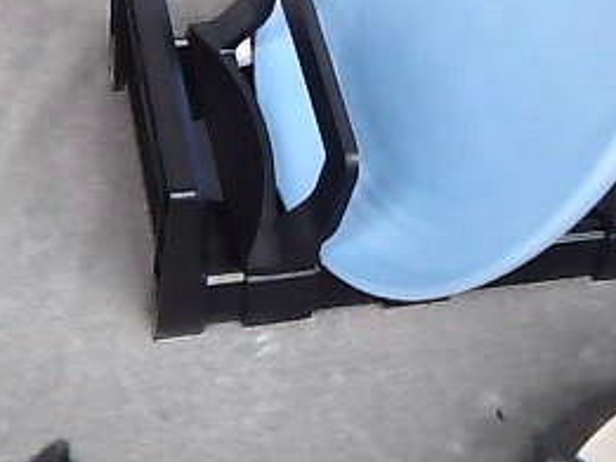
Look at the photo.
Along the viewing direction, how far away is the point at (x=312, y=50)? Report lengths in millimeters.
332 millimeters

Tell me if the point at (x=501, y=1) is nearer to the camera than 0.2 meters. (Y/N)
N

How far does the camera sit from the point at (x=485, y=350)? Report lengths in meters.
0.373 meters

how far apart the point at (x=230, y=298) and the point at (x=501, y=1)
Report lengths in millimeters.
129 millimeters

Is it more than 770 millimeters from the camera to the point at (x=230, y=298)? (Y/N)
N

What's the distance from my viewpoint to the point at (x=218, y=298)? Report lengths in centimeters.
35.2 centimeters

